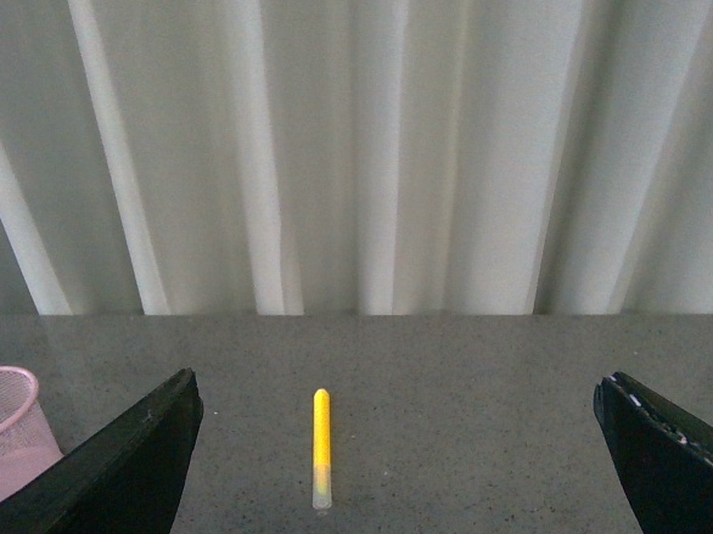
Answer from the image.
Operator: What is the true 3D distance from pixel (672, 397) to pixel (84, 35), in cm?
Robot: 70.6 cm
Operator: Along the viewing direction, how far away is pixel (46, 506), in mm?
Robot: 62 mm
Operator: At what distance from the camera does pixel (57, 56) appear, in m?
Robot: 0.549 m
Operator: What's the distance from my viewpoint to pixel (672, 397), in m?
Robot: 0.508 m
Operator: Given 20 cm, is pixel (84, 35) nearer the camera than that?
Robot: no
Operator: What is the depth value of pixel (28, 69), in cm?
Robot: 53.2 cm
